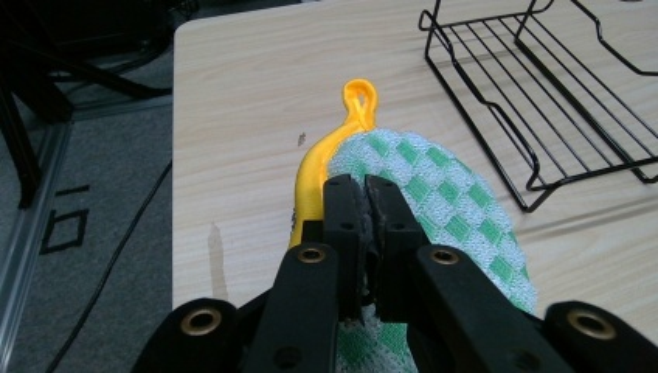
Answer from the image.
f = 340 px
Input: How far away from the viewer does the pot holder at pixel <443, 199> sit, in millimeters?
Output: 134 millimeters
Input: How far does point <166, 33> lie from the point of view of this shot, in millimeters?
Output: 1429 millimeters
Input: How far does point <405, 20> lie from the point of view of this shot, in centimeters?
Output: 39.7 centimeters
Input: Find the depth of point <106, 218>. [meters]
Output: 1.020 meters
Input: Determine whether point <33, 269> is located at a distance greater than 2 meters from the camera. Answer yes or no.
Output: no
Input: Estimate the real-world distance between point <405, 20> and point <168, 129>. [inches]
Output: 41.4 inches
